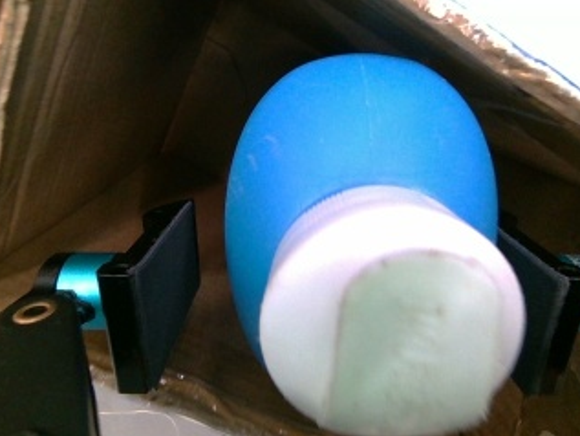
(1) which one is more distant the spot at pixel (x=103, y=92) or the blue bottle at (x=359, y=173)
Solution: the spot at pixel (x=103, y=92)
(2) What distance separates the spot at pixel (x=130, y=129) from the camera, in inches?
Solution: around 5.9 inches
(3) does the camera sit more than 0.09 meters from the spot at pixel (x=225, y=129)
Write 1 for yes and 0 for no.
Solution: 1
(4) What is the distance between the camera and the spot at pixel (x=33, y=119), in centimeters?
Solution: around 8.0 centimeters
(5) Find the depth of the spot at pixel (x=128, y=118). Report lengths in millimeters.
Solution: around 143 millimeters
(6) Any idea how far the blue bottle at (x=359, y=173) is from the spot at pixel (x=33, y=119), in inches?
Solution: around 2.6 inches
